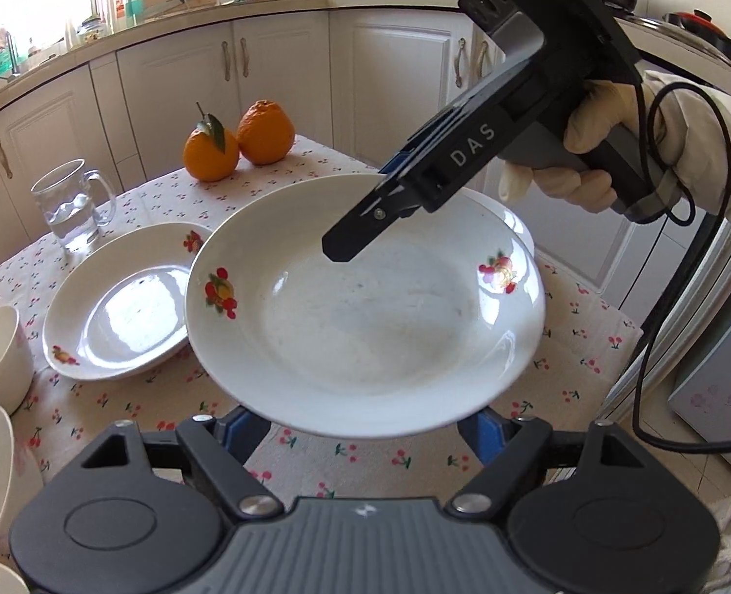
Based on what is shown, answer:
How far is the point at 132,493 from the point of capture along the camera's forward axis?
5.2cm

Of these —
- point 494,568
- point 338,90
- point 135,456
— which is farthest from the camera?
point 338,90

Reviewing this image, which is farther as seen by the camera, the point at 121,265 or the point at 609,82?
the point at 121,265

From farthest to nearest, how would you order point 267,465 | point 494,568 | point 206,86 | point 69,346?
point 206,86
point 69,346
point 267,465
point 494,568

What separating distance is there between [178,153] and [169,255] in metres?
0.94

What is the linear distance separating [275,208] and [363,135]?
1191mm

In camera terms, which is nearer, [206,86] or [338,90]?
[206,86]

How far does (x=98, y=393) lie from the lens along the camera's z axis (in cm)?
21.2

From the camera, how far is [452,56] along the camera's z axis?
0.80 metres

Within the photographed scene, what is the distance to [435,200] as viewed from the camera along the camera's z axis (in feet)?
0.42

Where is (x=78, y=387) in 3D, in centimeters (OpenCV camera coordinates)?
(-22.5, 6.8, 21.2)

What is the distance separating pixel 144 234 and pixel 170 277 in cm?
5.9

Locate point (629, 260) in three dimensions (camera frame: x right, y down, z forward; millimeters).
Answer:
(640, -96, 710)

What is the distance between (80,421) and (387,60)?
1.18 metres

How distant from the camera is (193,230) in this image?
0.30m

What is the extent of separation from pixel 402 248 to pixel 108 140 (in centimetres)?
110.0

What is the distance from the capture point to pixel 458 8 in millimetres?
687

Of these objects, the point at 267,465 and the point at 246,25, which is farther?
the point at 246,25

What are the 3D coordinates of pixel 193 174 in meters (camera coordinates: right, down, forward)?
(-0.228, -0.166, 0.428)

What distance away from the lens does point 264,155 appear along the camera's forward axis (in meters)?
0.46

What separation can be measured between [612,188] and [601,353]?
137mm

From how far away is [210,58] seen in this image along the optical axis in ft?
2.92

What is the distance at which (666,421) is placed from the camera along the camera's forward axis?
69.9 centimetres
